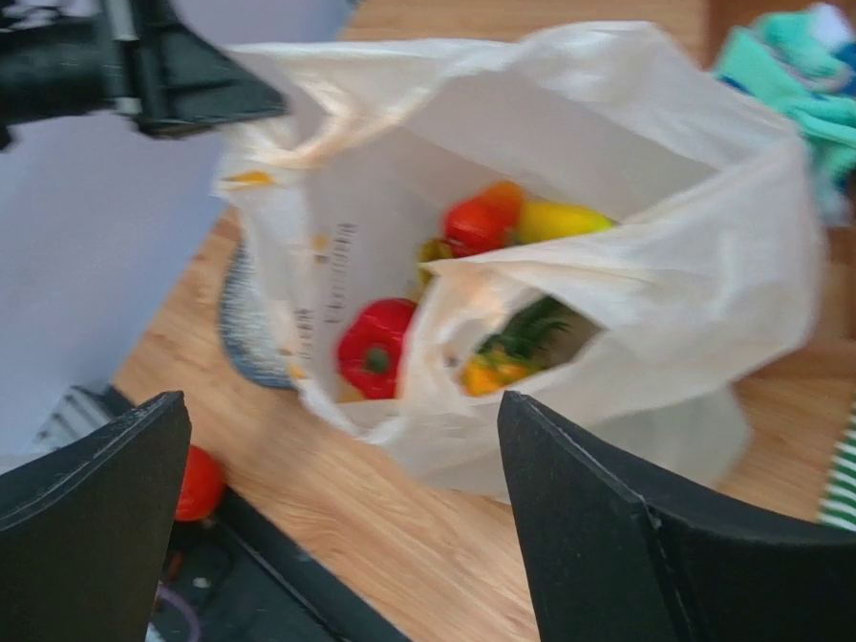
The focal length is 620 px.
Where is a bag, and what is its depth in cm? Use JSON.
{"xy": [371, 160], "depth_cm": 43.0}
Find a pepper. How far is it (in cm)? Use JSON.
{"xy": [371, 342], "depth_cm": 45.6}
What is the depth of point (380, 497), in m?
0.547
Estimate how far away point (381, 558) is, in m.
0.522
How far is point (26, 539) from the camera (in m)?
0.076
